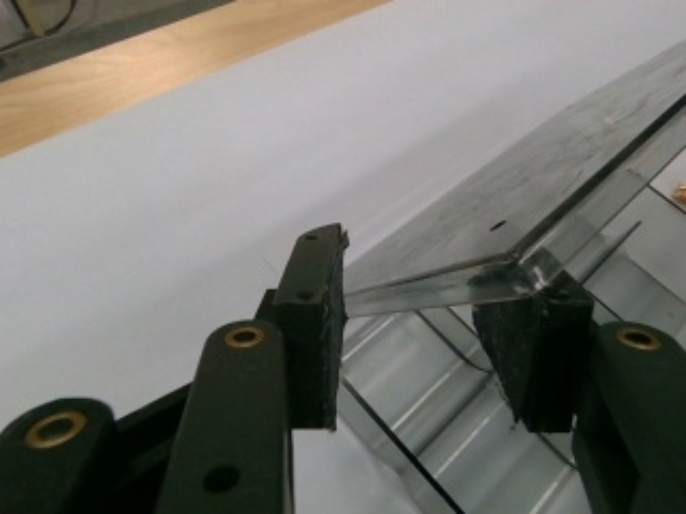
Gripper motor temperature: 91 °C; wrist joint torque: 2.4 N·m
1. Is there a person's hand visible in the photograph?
No, there is no person's hand visible in the photograph.
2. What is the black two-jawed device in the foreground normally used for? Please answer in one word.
Gripping
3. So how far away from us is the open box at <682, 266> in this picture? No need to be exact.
about 23 cm
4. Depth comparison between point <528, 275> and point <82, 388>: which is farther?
point <82, 388>
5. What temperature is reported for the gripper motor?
The reported gripper motor temperature is 91 °C.
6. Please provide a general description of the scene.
Two black gripper jaws with brass-coloured rings extend into the view above a white surface. A transparent plastic structure with dividers lies beneath and between the jaws. A strip of light wood crosses the upper left corner.
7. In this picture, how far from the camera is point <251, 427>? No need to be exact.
about 6 cm
